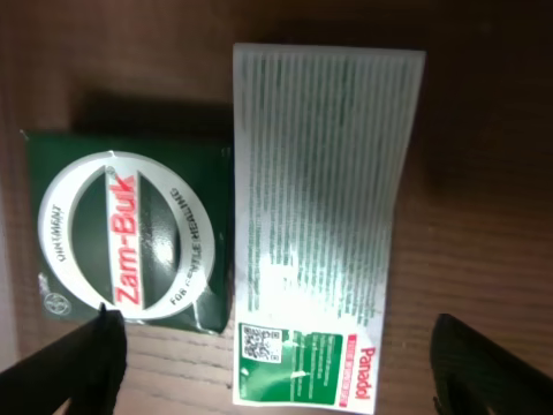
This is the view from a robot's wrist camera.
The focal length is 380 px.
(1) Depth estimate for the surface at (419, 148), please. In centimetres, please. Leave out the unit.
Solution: 12.7
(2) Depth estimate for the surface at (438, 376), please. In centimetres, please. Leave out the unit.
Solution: 9.2
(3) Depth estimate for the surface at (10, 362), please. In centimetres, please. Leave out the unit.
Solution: 16.4
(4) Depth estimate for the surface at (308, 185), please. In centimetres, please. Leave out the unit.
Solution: 10.6
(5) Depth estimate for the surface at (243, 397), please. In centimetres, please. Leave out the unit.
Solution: 13.1
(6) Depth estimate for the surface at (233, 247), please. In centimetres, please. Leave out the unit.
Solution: 11.8
